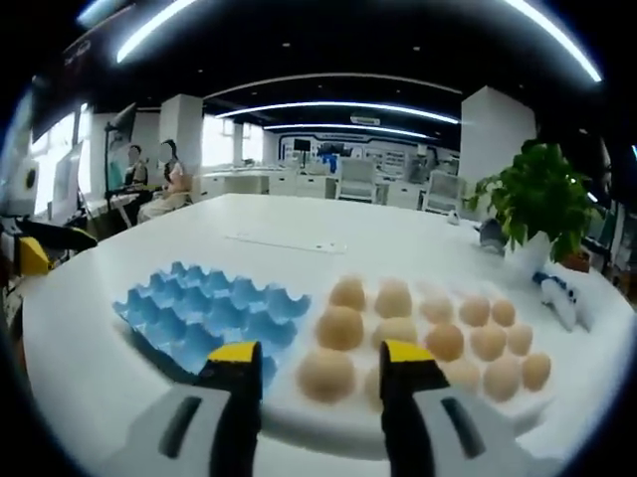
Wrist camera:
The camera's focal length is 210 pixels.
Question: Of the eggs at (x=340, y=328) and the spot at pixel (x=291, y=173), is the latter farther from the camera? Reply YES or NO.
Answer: YES.

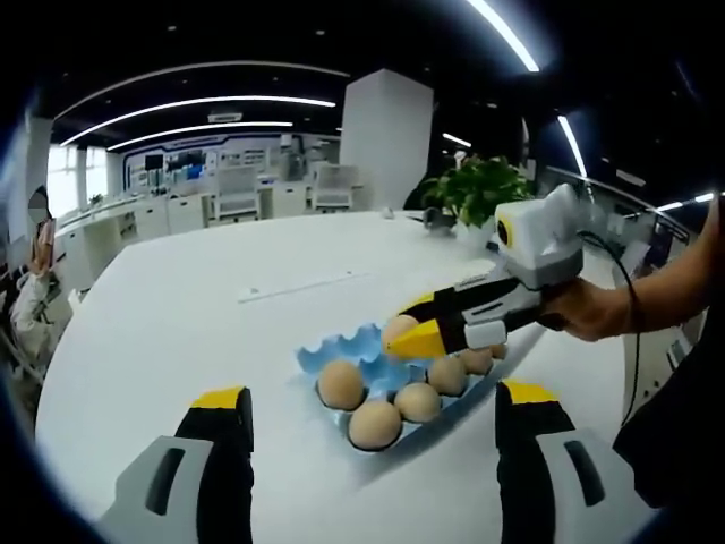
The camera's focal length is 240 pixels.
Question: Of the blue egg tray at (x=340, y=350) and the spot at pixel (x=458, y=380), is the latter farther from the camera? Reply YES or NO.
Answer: NO.

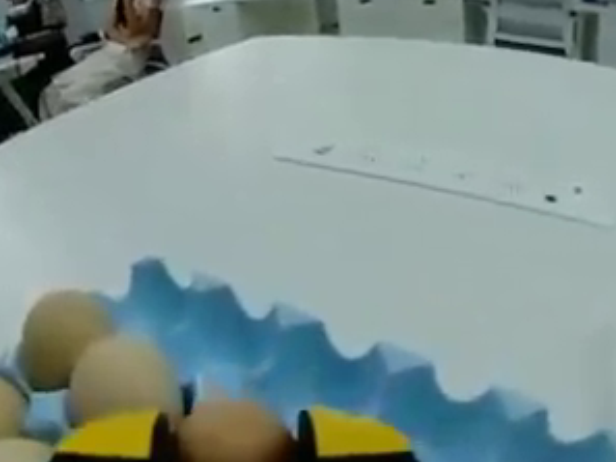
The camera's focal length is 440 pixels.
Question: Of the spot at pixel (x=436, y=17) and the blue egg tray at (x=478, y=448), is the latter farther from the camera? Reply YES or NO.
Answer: NO.

